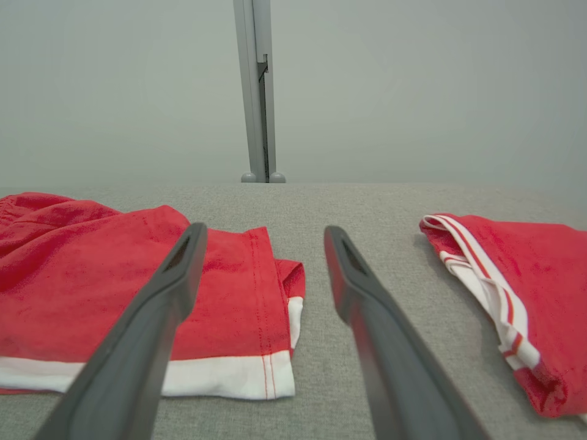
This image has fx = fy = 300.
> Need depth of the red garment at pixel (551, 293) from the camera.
The image puts the red garment at pixel (551, 293) at a depth of 22.9 cm.
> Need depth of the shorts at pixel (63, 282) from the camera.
The image puts the shorts at pixel (63, 282) at a depth of 22.2 cm.
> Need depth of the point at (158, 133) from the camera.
The image puts the point at (158, 133) at a depth of 69.3 cm.
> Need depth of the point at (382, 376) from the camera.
The image puts the point at (382, 376) at a depth of 6.4 cm.
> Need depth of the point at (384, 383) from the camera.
The image puts the point at (384, 383) at a depth of 6.3 cm.
